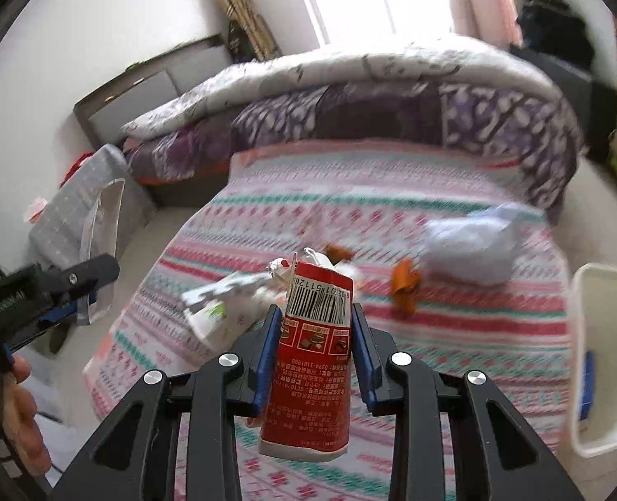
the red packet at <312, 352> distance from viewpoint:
9.2 centimetres.
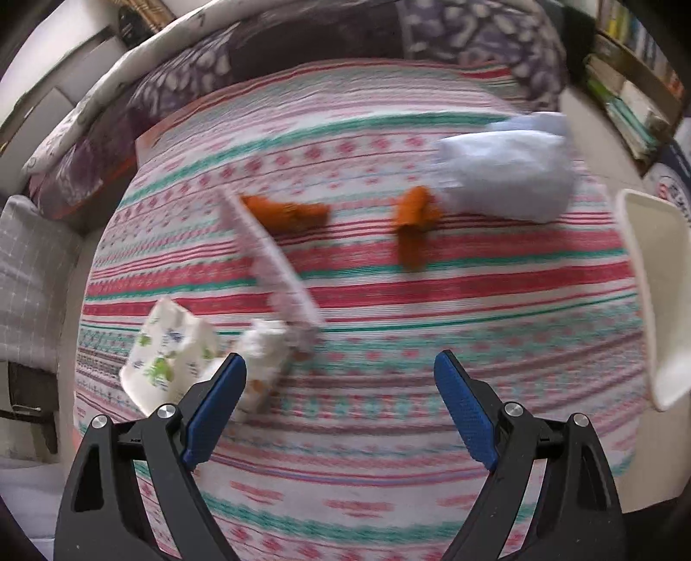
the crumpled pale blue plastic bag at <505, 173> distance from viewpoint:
11.8 centimetres.
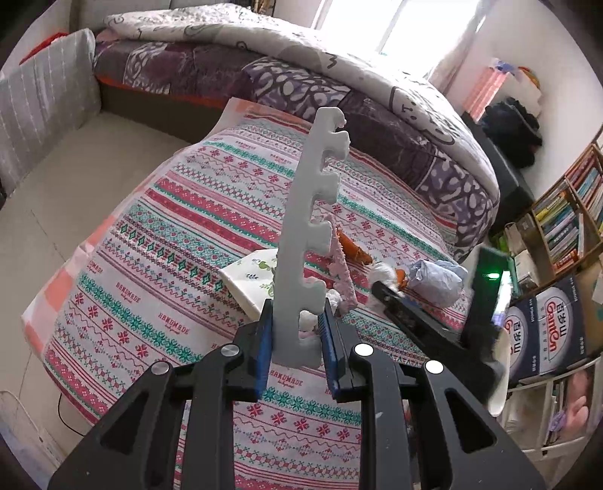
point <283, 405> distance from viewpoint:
21.7 centimetres.
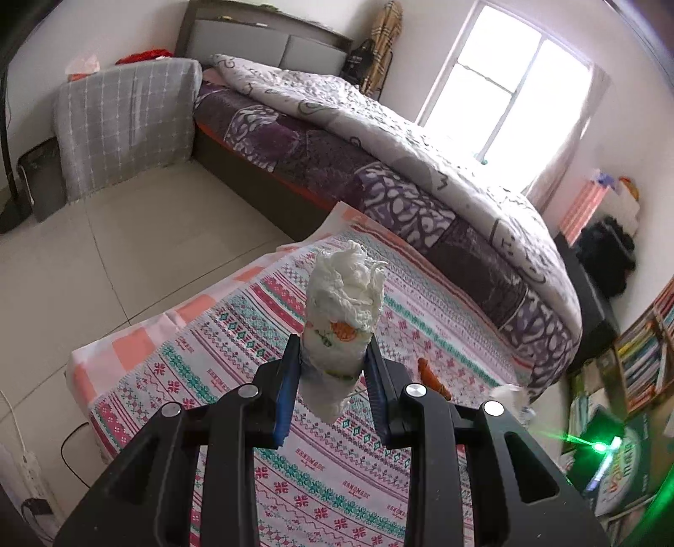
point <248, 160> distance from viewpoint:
78.8 centimetres.
